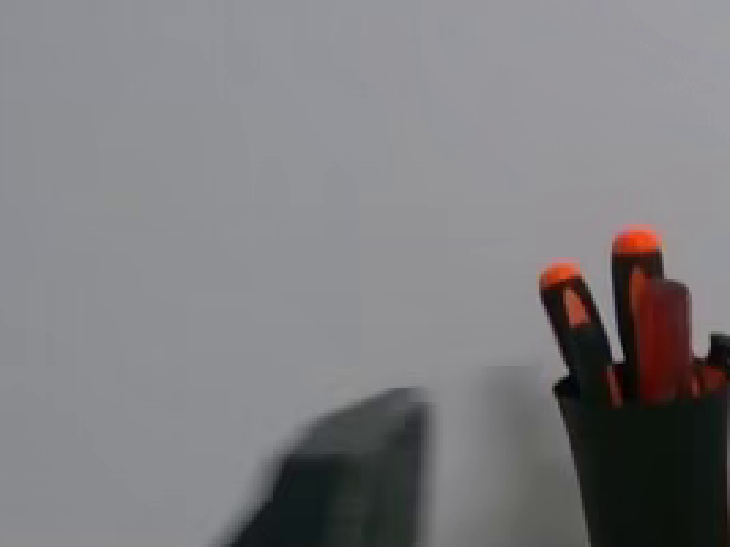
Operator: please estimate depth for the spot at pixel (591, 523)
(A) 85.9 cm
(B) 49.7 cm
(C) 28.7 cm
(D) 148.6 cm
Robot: B
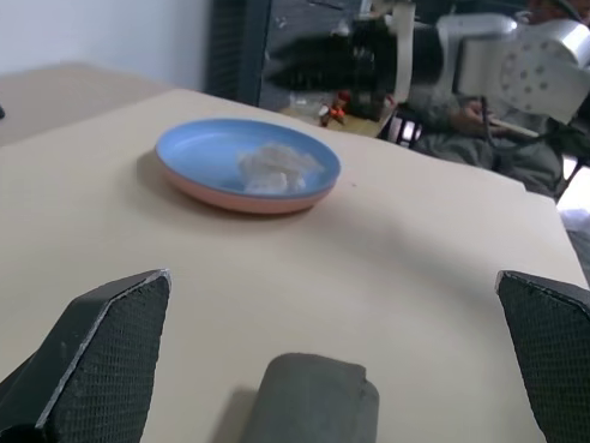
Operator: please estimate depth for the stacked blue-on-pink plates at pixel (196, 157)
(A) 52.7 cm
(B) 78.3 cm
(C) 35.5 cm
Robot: A
